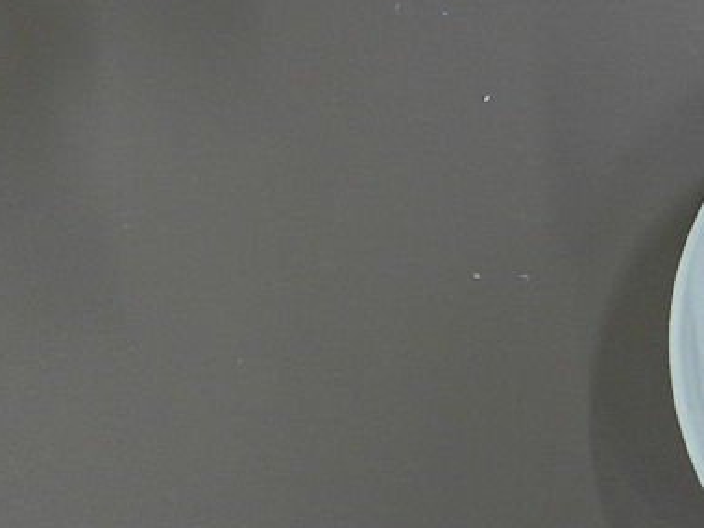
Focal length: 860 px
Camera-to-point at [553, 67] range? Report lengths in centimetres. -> About 31.6 cm.
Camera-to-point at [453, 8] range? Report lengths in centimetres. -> About 31.6 cm.
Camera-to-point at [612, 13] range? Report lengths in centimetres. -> About 31.8 cm.
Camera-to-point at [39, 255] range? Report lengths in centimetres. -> About 30.5 cm.
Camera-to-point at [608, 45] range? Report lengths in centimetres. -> About 31.7 cm.
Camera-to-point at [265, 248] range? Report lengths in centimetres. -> About 30.8 cm.
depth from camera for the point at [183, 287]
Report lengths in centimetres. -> About 30.6 cm.
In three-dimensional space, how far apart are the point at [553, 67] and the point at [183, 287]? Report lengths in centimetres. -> About 15.8 cm.
